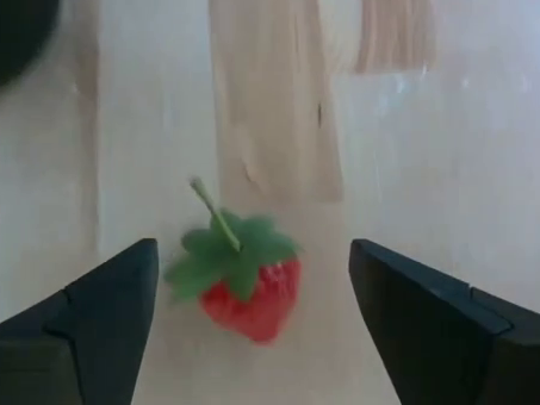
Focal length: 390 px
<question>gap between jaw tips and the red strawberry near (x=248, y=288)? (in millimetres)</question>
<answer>17mm</answer>
